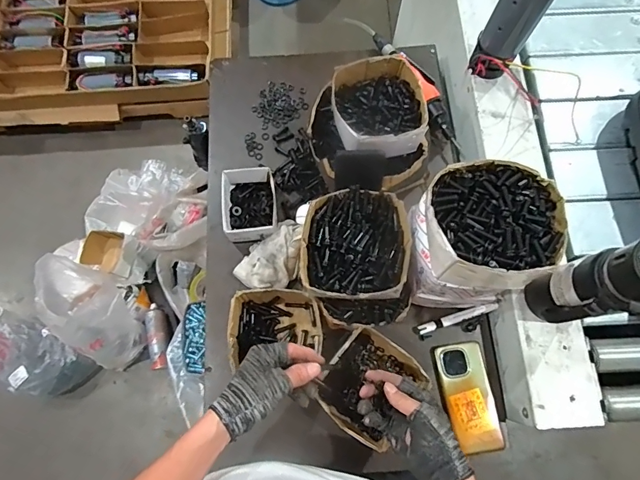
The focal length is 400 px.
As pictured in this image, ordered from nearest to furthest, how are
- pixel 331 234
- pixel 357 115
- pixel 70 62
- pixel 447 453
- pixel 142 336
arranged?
pixel 447 453, pixel 331 234, pixel 357 115, pixel 142 336, pixel 70 62

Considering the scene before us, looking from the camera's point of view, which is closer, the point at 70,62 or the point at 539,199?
the point at 539,199

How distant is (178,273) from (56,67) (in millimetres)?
866

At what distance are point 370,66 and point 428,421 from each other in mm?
564

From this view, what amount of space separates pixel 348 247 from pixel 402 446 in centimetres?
26.8

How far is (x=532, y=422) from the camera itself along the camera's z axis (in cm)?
58.7

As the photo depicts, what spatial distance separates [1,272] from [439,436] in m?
1.480

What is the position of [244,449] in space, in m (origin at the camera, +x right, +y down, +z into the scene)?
(-0.123, 0.341, 0.647)

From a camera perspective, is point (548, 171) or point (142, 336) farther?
point (142, 336)

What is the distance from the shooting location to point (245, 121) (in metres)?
0.801

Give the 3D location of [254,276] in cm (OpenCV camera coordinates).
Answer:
(-11.0, 6.2, 67.0)

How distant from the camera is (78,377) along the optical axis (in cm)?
121.4

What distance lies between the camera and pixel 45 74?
1.401m

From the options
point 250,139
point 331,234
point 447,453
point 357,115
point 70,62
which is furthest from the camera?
point 70,62

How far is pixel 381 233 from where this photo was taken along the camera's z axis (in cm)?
58.1

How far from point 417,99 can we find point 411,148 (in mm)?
81

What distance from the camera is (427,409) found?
47.6cm

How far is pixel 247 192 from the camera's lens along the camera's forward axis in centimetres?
74.2

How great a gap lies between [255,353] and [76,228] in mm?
1351

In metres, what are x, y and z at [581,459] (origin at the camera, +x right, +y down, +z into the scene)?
(0.797, 0.670, 1.211)

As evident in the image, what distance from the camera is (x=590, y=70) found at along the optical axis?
2.478ft

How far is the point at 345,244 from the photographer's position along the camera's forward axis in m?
0.579

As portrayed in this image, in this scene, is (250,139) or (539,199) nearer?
(539,199)
